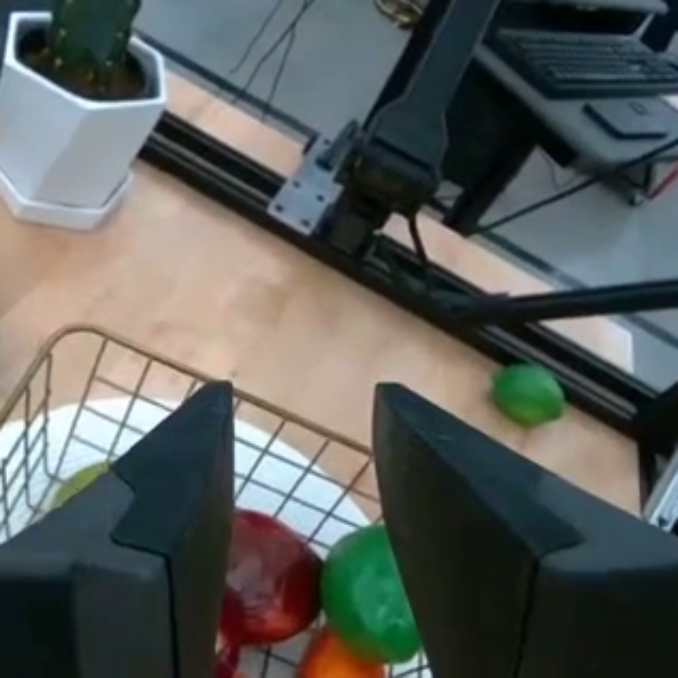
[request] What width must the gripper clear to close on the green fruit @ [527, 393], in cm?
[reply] 6cm.
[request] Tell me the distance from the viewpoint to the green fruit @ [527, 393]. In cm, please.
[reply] 63cm.
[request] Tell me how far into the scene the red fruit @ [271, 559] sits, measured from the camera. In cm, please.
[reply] 39cm.
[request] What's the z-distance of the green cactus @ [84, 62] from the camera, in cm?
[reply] 54cm.
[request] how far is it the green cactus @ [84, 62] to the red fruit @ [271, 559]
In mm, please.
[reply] 391mm.
